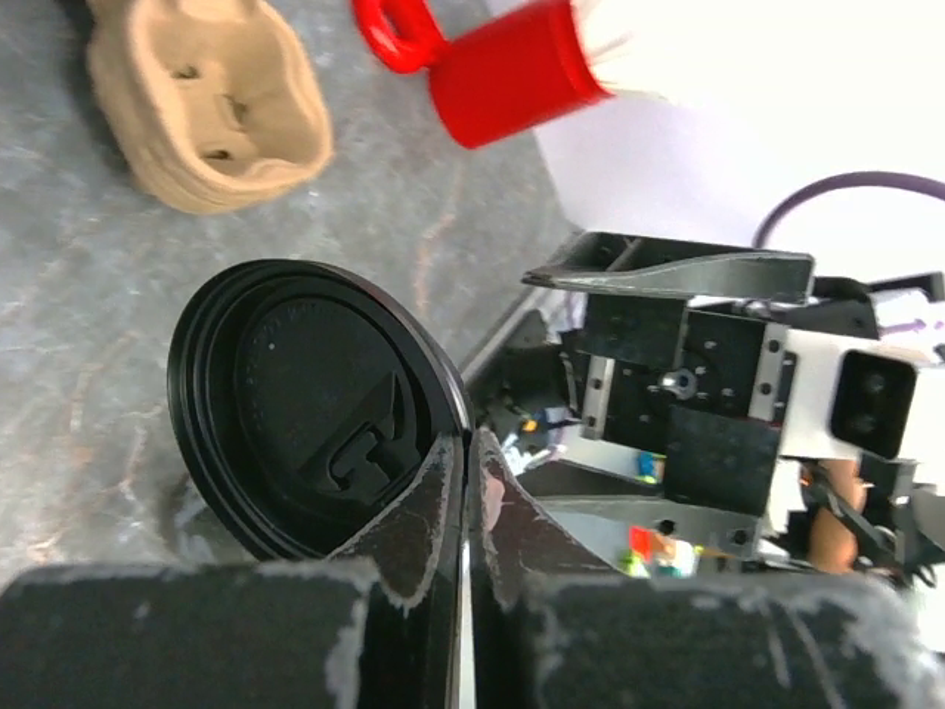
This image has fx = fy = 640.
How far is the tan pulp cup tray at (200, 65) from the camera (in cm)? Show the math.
Actual size: about 11.5 cm
Edges: (101, 107), (325, 107)
Size in pixels = 325 - 101 = 224 px
Depth = focal length * actual size / size in pixels = 640 * 11.5 / 224 = 32.9 cm
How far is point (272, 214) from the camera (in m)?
0.43
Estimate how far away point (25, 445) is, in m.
0.30
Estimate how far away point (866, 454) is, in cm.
27.0
